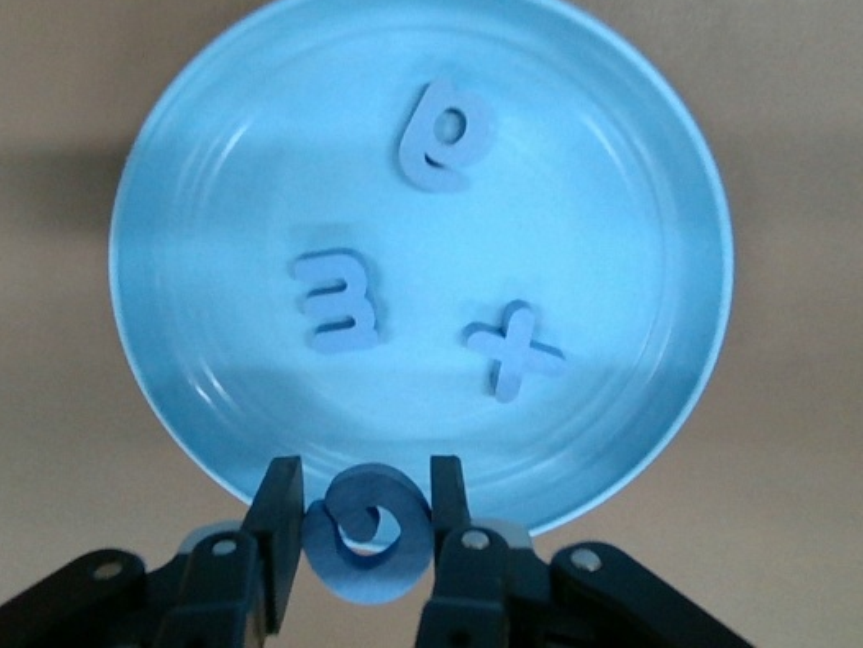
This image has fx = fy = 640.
What's the depth to the blue plate? Give it in centimetres. Tell me briefly.
Answer: Its depth is about 21.1 cm.
What would you say the width of the blue curled letter seen at x=379, y=578 is? Give it in centimetres. Tell me briefly.
Answer: Roughly 3.1 cm.
Can you tell how far the blue curled letter seen at x=379, y=578 is from the camera? Give it in centimetres. Tell me briefly.
Answer: 14.8 cm, roughly.
